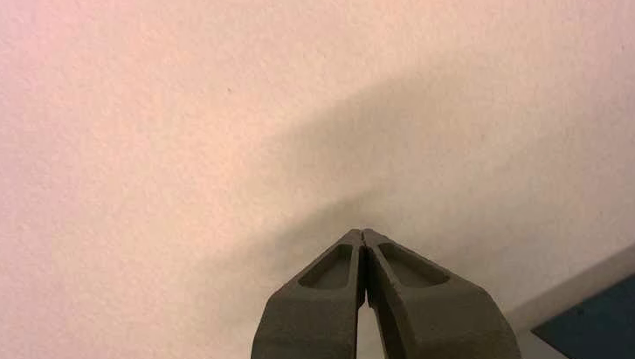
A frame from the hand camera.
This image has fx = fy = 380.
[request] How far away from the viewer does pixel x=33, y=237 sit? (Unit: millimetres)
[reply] 235 millimetres.
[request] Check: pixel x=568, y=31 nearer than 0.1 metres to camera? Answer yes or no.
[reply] No.
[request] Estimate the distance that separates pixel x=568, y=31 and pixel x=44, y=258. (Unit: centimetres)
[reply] 34.2 centimetres.
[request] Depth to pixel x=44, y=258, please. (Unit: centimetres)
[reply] 23.4 centimetres.
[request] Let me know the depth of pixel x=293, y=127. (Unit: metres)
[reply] 0.226 metres.
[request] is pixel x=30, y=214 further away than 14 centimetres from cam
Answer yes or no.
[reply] Yes.
